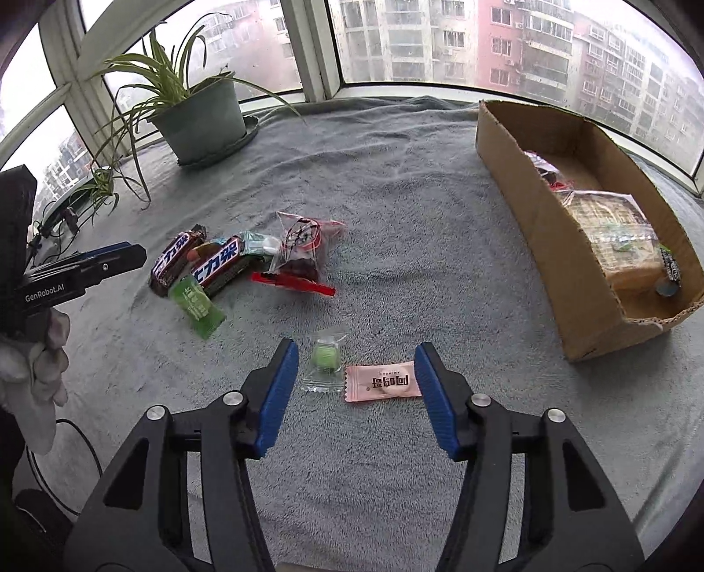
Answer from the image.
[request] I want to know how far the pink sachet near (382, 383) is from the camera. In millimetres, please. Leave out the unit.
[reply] 145
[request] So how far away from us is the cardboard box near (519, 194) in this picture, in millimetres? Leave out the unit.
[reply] 181
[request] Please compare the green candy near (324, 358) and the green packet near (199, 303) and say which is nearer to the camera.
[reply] green candy
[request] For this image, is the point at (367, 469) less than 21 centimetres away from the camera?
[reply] yes
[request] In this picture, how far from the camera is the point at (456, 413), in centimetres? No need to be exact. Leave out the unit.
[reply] 7
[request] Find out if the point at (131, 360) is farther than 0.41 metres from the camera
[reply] no
